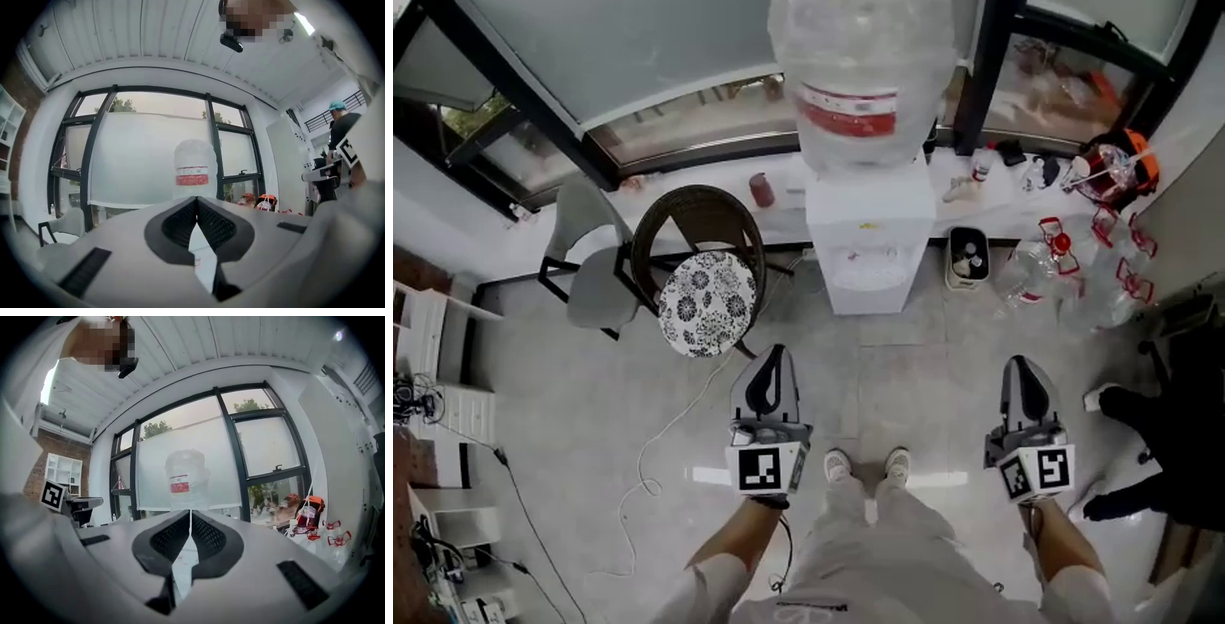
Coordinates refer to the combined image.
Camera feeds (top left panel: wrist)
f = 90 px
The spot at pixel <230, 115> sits 168.2 centimetres from the camera.
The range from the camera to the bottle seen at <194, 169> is 47.4 centimetres.
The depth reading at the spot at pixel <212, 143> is 128.1 centimetres.
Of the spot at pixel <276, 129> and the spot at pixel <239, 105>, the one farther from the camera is the spot at pixel <239, 105>.
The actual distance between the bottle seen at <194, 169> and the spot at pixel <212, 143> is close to 87.7 centimetres.
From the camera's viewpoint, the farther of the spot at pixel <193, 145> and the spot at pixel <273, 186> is the spot at pixel <273, 186>.
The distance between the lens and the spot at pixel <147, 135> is 108.4 centimetres.
